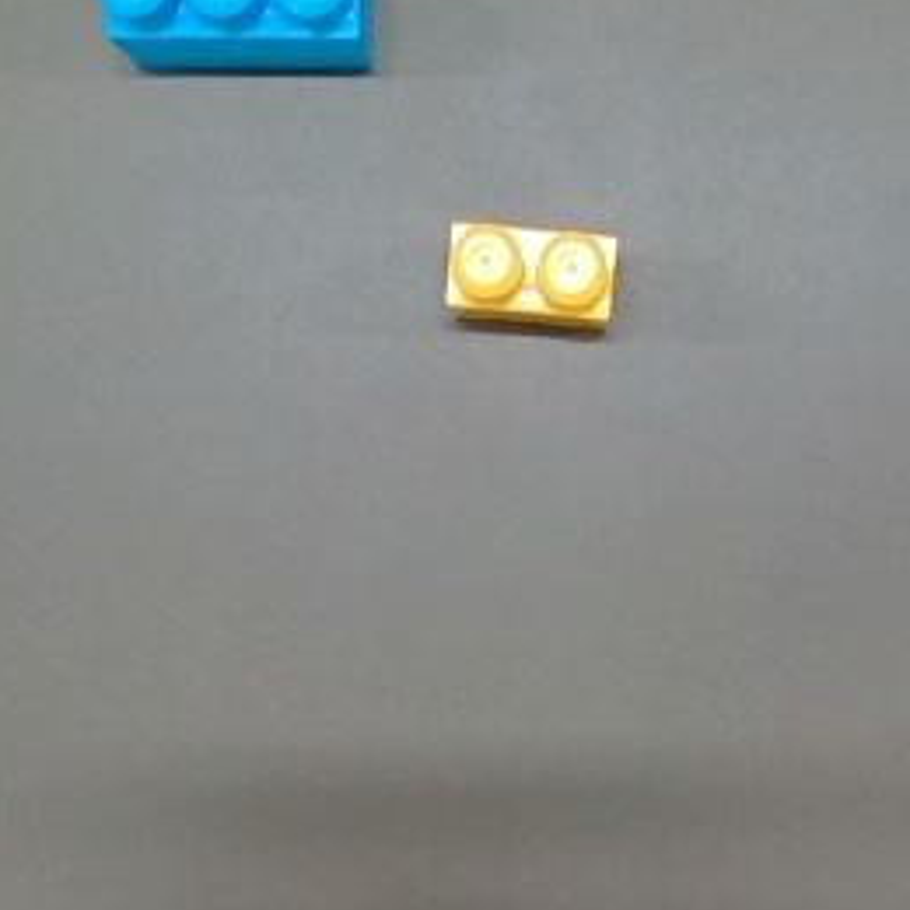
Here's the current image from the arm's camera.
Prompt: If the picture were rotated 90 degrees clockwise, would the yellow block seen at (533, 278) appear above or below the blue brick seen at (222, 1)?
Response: Below

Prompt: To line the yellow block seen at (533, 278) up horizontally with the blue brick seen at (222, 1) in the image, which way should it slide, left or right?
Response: Left

